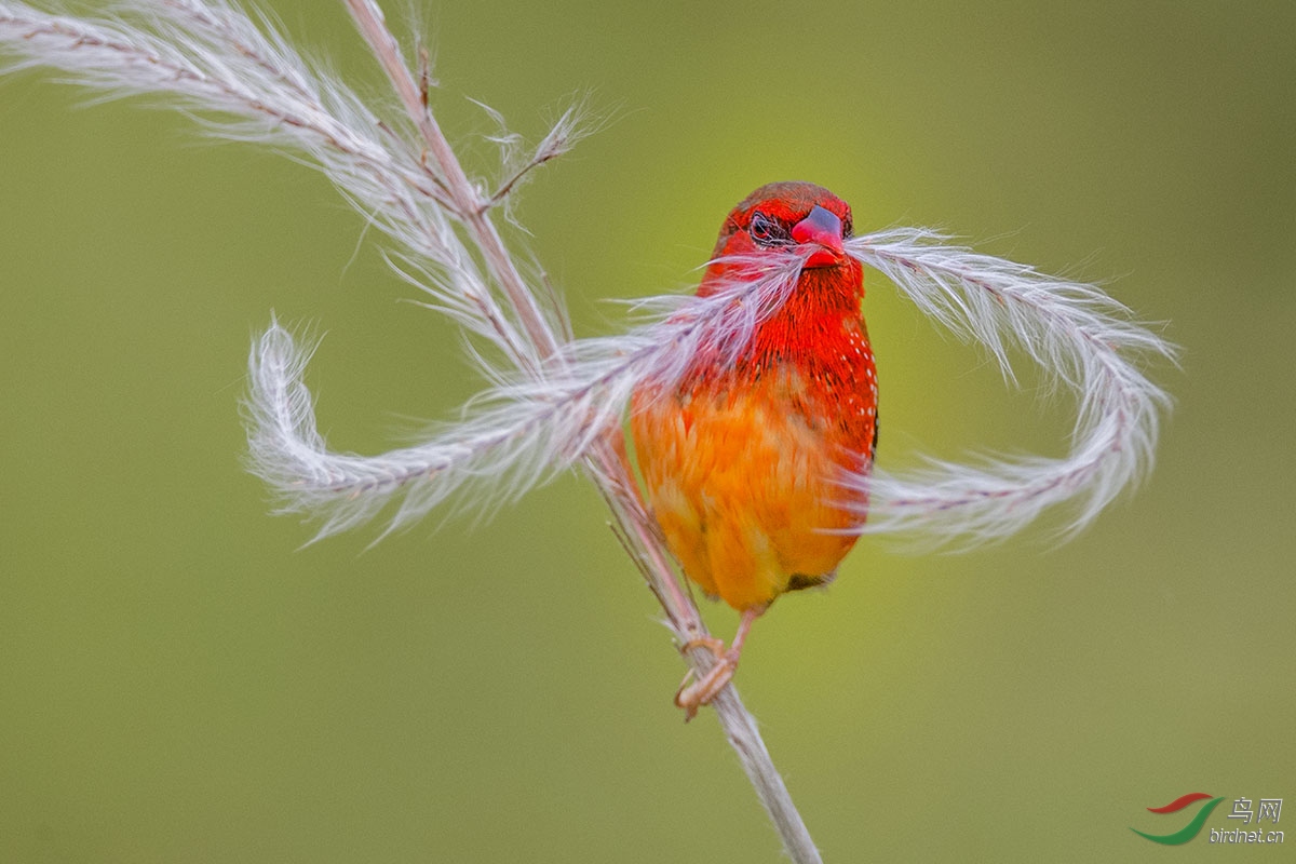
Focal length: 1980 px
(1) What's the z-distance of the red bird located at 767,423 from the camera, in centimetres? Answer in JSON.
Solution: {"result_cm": 26.4}
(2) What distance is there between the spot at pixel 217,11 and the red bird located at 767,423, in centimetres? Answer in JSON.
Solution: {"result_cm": 8.8}
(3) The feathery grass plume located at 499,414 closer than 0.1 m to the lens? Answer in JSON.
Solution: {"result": false}
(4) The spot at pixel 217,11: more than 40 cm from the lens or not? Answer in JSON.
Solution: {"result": false}
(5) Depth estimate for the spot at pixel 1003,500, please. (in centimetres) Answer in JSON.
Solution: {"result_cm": 21.1}
